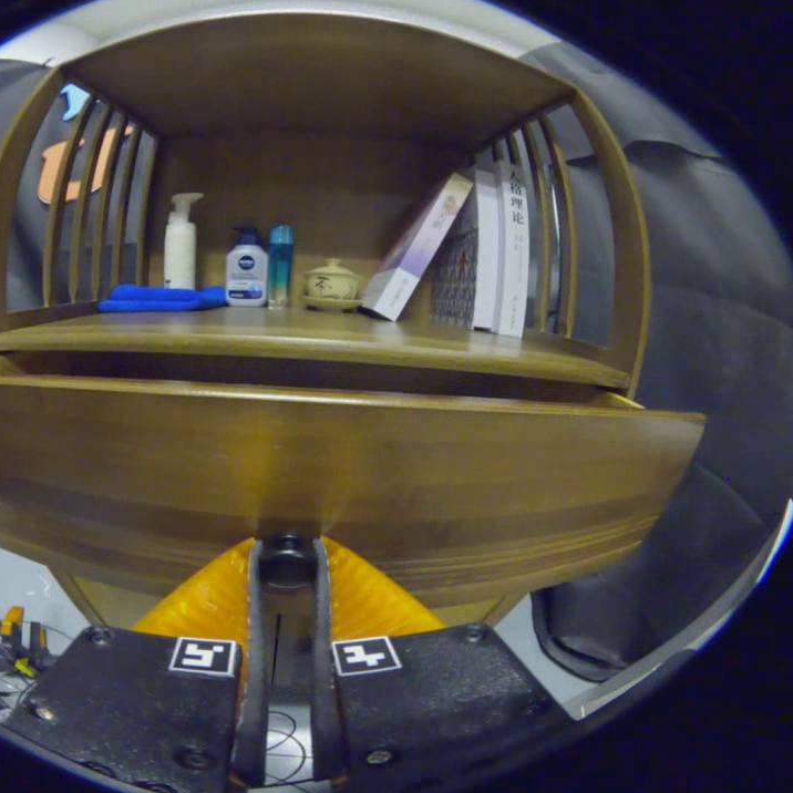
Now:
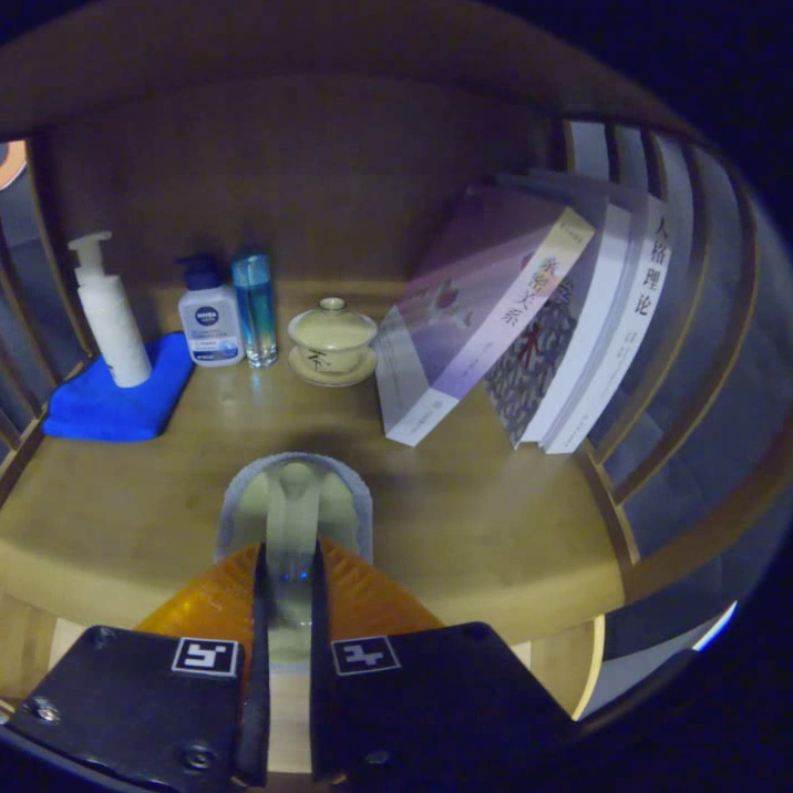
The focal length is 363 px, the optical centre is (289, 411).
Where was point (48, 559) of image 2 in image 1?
[84, 328]
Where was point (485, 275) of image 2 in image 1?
[421, 218]
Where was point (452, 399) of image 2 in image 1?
[414, 277]
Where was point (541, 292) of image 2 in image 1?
[450, 212]
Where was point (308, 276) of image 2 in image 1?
[316, 253]
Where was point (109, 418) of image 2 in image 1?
[154, 298]
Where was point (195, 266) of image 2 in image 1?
[244, 231]
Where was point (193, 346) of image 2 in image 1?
[230, 285]
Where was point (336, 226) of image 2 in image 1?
[335, 222]
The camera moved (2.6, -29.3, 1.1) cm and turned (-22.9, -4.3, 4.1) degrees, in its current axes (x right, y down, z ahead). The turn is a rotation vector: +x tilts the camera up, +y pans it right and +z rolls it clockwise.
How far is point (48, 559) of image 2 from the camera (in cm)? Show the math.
Match in image 1: (84, 328)
Lens distortion: too large to triangulate
Estimated depth ≈ 20.9 cm
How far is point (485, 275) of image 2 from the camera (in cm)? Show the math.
Match in image 1: (421, 218)
Lens distortion: too large to triangulate
Estimated depth ≈ 20.3 cm
